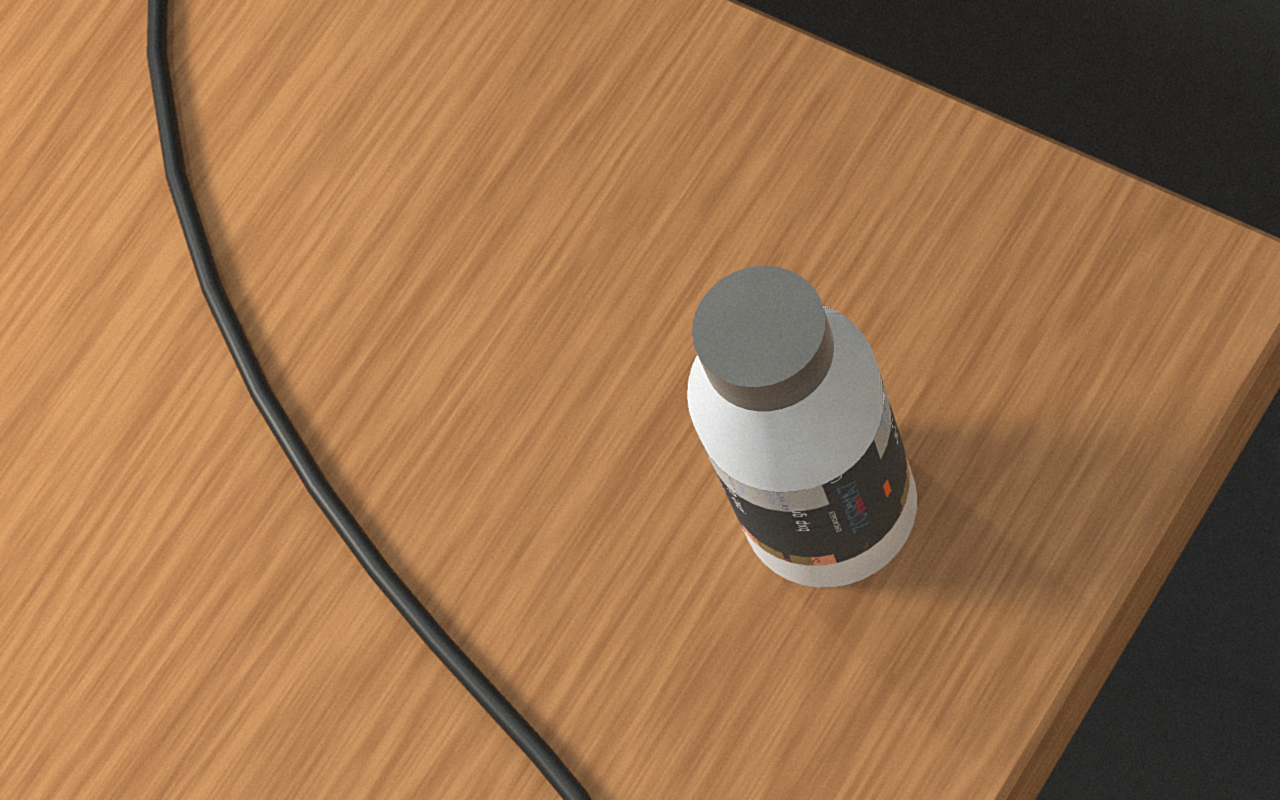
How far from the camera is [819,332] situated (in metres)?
0.64

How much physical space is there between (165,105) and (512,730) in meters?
0.22

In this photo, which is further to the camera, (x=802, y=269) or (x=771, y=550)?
(x=802, y=269)

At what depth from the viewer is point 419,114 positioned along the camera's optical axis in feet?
2.66

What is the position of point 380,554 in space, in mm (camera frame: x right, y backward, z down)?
(-67, -752, 40)

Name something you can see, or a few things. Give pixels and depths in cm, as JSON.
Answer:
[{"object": "bottle", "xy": [799, 429], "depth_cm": 65.5}]

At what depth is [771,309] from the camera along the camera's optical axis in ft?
2.12

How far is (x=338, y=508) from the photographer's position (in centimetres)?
75.9

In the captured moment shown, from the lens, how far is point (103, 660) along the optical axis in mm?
761

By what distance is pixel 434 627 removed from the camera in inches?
29.08

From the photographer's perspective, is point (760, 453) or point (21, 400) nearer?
point (760, 453)

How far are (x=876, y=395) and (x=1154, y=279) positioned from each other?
0.370 ft

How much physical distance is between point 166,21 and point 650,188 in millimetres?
159

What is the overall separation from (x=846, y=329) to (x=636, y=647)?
112mm

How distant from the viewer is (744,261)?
2.527 feet

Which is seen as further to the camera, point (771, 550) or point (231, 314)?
point (231, 314)

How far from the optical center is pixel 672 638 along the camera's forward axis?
72.9 cm

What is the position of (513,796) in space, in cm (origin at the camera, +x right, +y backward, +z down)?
(-3.1, -72.1, 9.8)
